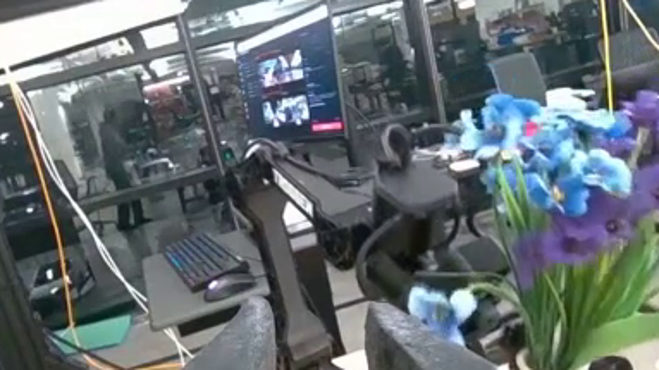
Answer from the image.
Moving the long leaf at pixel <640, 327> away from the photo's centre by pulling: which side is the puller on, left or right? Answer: Right.
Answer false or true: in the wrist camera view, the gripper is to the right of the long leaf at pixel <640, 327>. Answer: False.
